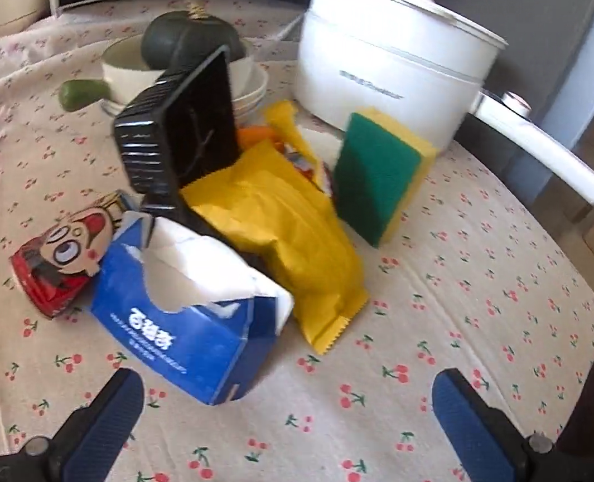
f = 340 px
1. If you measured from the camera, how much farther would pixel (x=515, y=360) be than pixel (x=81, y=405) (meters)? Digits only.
0.068
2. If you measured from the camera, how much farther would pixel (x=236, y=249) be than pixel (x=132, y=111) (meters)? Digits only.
0.035
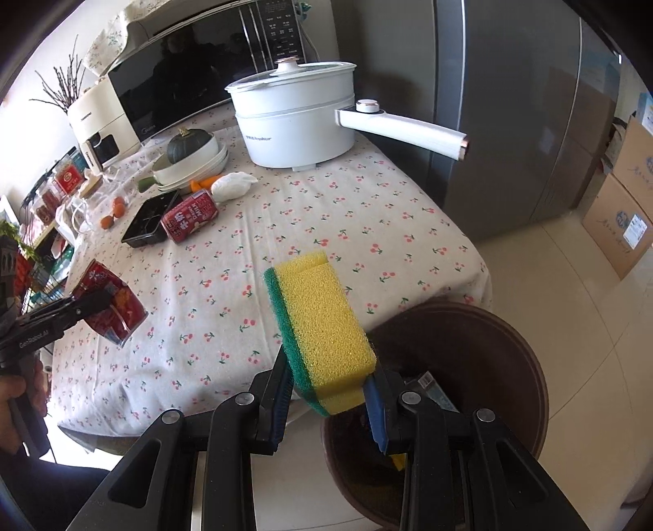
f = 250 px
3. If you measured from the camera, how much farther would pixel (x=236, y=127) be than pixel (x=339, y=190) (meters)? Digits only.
0.155
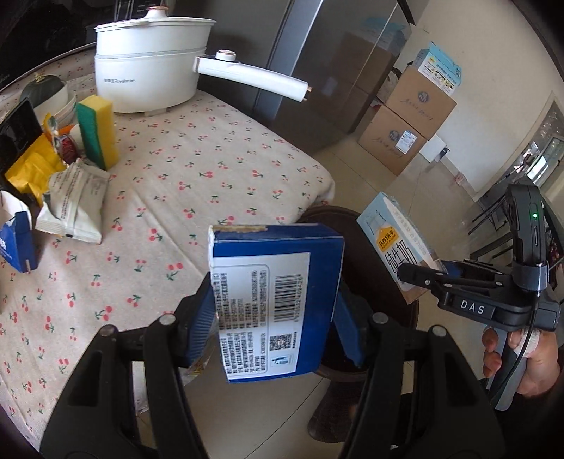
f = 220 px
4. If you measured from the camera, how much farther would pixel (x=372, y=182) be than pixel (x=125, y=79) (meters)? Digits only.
0.737
